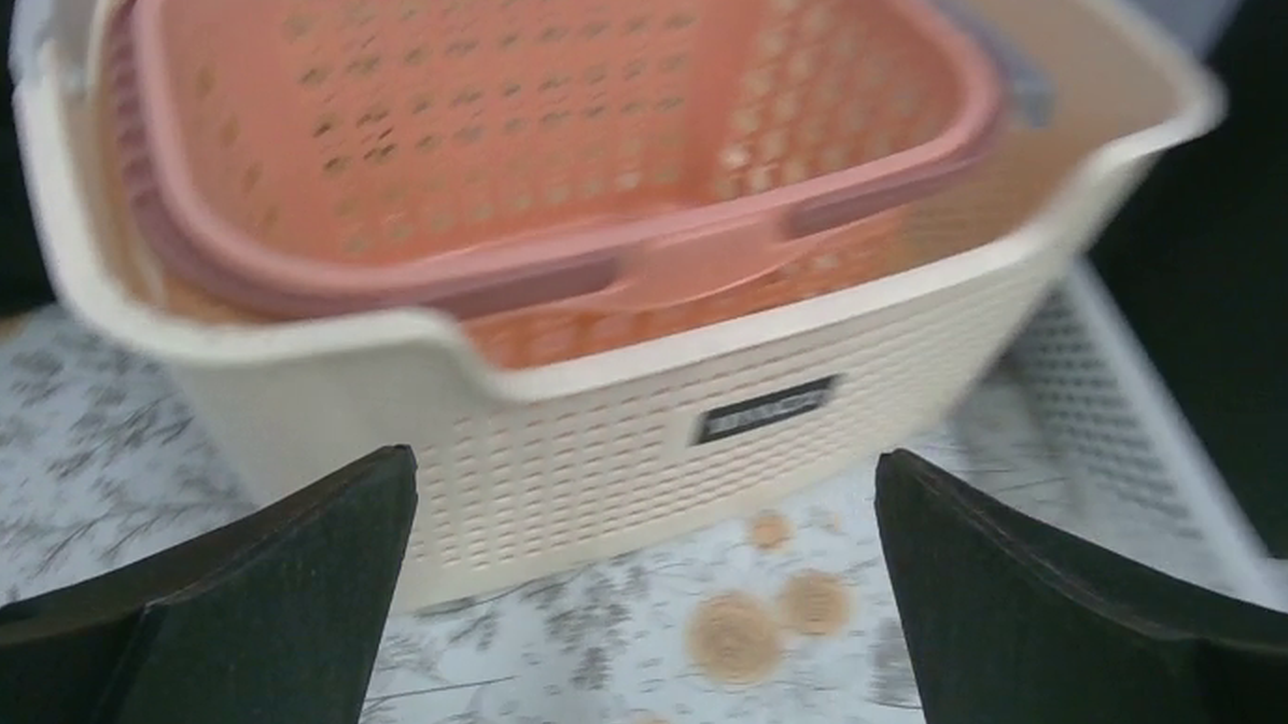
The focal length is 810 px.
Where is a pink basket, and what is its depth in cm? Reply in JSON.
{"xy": [476, 127], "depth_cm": 39.4}
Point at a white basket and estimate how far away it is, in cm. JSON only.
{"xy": [570, 474], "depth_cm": 26.8}
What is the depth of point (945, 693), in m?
0.115
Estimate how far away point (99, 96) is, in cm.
23.2
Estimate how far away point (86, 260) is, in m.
0.174
